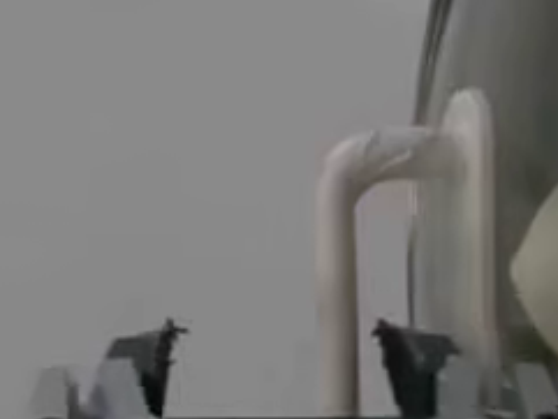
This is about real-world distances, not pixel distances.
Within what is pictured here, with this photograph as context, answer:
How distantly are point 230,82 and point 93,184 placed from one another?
11.9 centimetres

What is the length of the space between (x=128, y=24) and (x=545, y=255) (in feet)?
1.179

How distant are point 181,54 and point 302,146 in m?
0.107

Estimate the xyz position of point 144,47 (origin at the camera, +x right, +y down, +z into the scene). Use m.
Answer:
(-0.095, -0.114, 0.527)

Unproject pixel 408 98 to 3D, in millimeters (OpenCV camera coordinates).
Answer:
(91, -79, 543)

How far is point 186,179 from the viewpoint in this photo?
0.526 m

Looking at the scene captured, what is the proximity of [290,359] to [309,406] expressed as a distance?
33 millimetres

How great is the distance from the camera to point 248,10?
0.537 metres

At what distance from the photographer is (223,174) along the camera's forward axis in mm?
529

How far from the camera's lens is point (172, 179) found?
0.525 m

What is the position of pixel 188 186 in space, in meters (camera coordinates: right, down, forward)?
(-0.063, -0.016, 0.526)

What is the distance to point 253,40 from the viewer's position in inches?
21.12

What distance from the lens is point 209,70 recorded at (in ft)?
1.744

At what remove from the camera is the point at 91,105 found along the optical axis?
20.50 inches

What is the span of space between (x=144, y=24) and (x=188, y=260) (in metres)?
0.169

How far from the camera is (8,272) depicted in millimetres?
508

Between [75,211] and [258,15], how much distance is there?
18.9cm

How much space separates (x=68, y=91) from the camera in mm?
519
